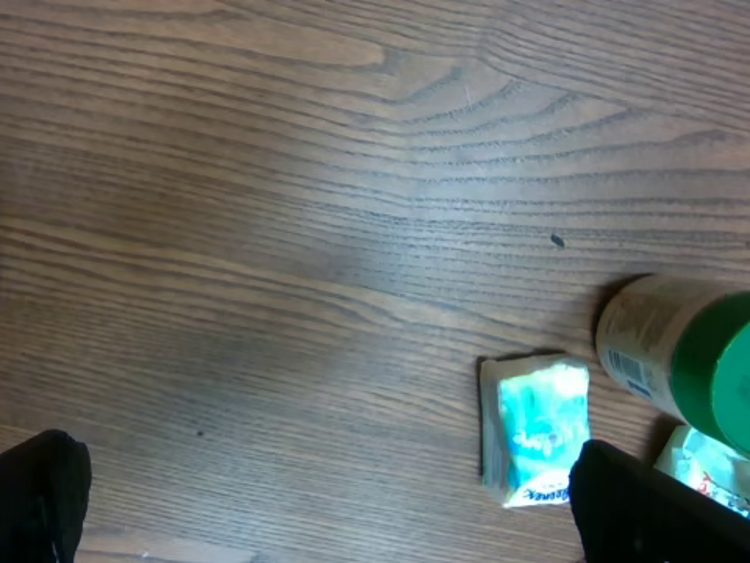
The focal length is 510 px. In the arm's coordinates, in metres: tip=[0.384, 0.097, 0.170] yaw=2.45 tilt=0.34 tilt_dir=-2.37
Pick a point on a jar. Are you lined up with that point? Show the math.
Jar: at (711, 346)
Going straight down, the gripper lands at: (311, 307)
Error right in the picture ≈ 0.157 m
Error up in the picture ≈ -0.001 m
Picture right, in the arm's axes = (cos(yaw), sin(yaw)) = (cos(2.45), sin(2.45)) = (-0.770, 0.638)
Picture up, in the arm's axes = (-sin(yaw), cos(yaw)) = (-0.638, -0.770)
Move = error right × picture right + error up × picture up = 0.157 × (-0.770, 0.638) + (-0.001) × (-0.638, -0.770) = (-0.120, 0.101) m
Target = tip + move = (0.384, 0.097) + (-0.120, 0.101) = (0.264, 0.198) m
Length of the move = √((-0.120)² + 0.101²) = 0.157 m
Lined up (within 0.02 m)? 0.157 ≥ 0.02, so no
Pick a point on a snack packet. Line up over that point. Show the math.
Snack packet: at (535, 388)
Going straight down, the gripper lands at: (311, 307)
Error right in the picture ≈ 0.110 m
Error up in the picture ≈ -0.035 m
Picture right, in the arm's axes = (cos(yaw), sin(yaw)) = (cos(2.45), sin(2.45)) = (-0.770, 0.638)
Picture up, in the arm's axes = (-sin(yaw), cos(yaw)) = (-0.638, -0.770)
Move = error right × picture right + error up × picture up = 0.110 × (-0.770, 0.638) + (-0.035) × (-0.638, -0.770) = (-0.062, 0.097) m
Target = tip + move = (0.384, 0.097) + (-0.062, 0.097) = (0.322, 0.194) m
Length of the move = √((-0.062)² + 0.097²) = 0.115 m
Lined up before the move (within 0.02 m)? 0.115 ≥ 0.02, so no
